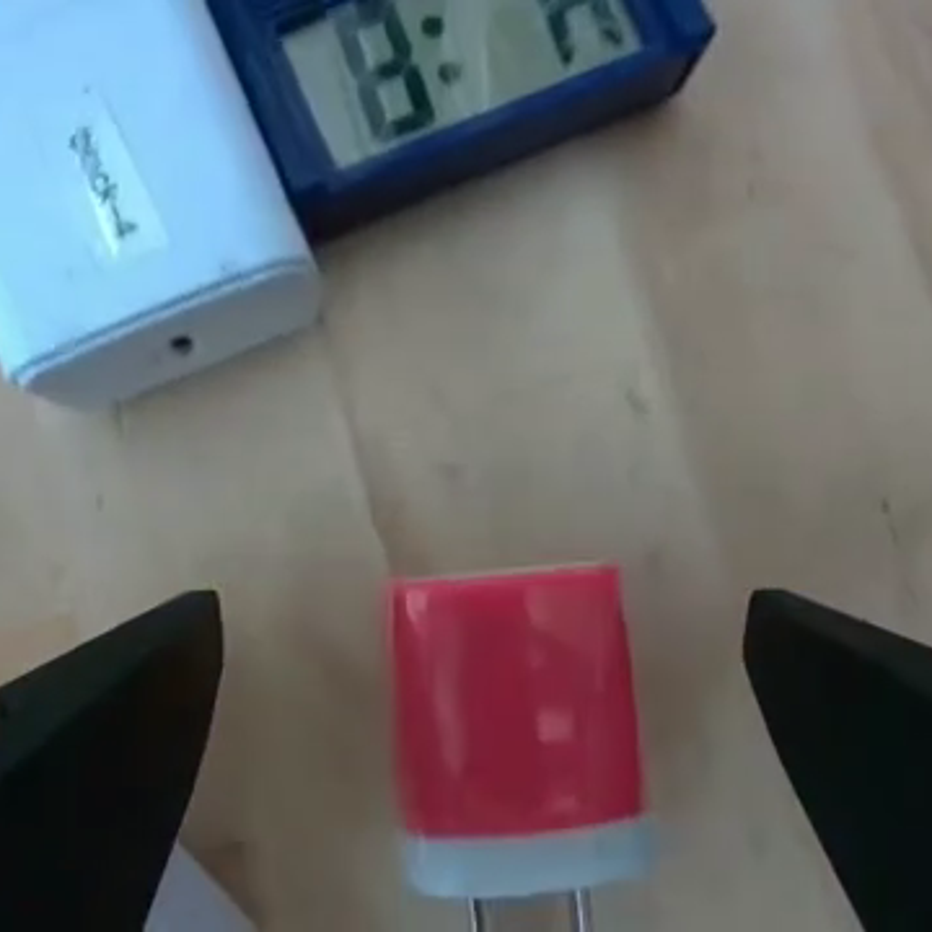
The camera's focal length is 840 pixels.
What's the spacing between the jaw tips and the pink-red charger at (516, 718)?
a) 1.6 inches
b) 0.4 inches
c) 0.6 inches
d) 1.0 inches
d)
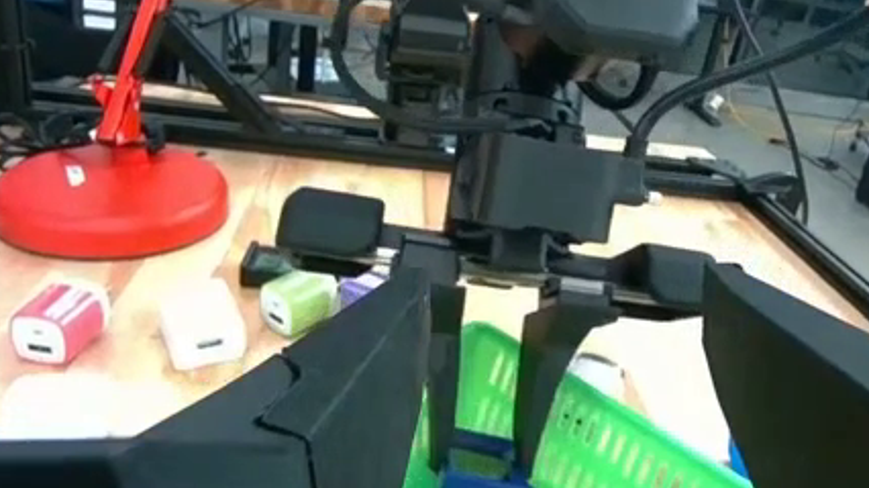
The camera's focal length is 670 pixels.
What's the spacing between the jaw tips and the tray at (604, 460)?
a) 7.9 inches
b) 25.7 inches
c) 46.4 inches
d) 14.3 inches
a)
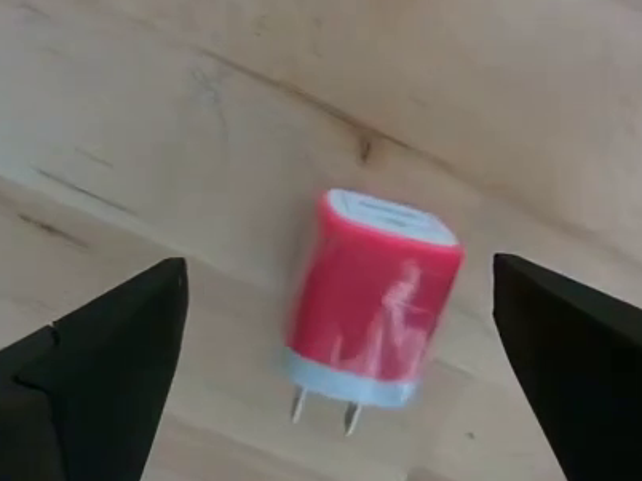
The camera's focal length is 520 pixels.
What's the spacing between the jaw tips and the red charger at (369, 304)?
0.3 inches
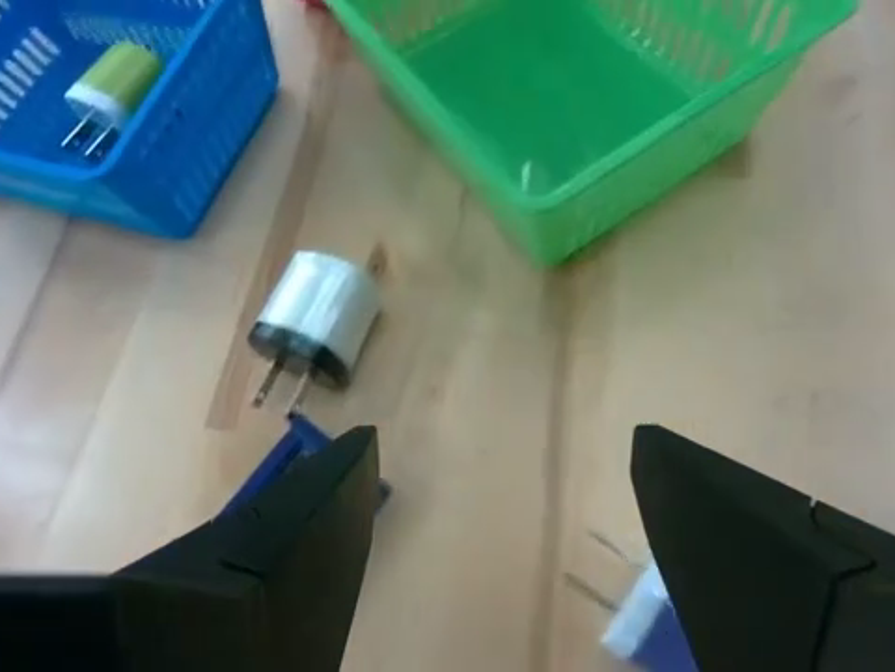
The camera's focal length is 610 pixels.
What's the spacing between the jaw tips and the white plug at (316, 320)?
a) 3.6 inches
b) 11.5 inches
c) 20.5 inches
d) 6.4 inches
a)
